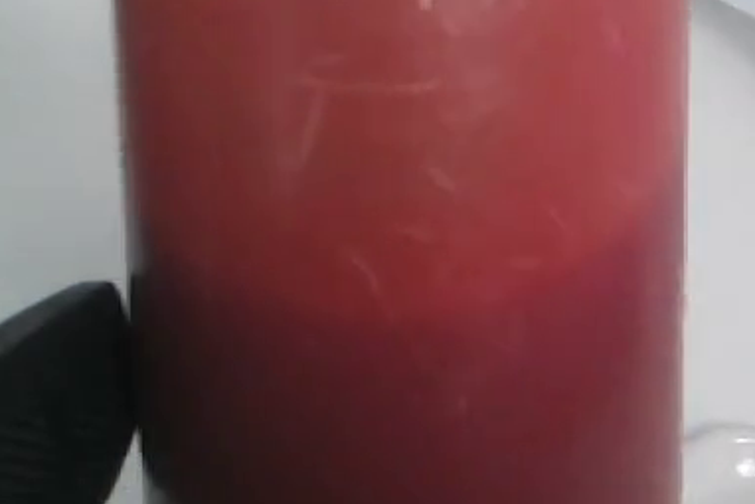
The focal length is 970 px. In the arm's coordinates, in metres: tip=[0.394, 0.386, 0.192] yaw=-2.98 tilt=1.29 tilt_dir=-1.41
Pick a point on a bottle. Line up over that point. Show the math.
Bottle: at (402, 89)
Where the gripper would land: (528, 404)
Gap right in the picture ≈ -0.014 m
Gap up in the picture ≈ -0.004 m
Picture right, in the arm's axes = (cos(yaw), sin(yaw)) = (cos(-2.98), sin(-2.98)) = (-0.987, -0.161)
Picture up, in the arm's axes = (-sin(yaw), cos(yaw)) = (0.161, -0.987)
Move = gap right × picture right + gap up × picture up = -0.014 × (-0.987, -0.161) + (-0.004) × (0.161, -0.987) = (0.013, 0.006) m
New position = tip + move = (0.394, 0.386) + (0.013, 0.006) = (0.407, 0.392) m
Length of the move = √(0.013² + 0.006²) = 0.014 m
Lined up before the move (within 0.02 m)? 0.014 < 0.02, so yes
